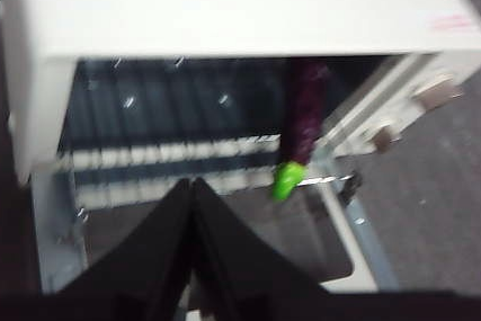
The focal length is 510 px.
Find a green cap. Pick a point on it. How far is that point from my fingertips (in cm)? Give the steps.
Where the fingertips would meet: pixel (190, 195), depth ≈ 13.3 cm
Green cap: pixel (288, 172), depth ≈ 39.6 cm
Forward = object depth − fingertip depth = 39.6 − 13.3 = 26.3 cm
Right of the fingertips ≈ 7.6 cm
Down from the fingertips ≈ 3.6 cm
Straight-line distance = √(forward² + right² + down²) = √(26.3² + 7.6² + 3.6²) = 27.6 cm
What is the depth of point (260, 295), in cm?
6.3
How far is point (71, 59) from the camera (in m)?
0.278
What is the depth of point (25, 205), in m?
0.425
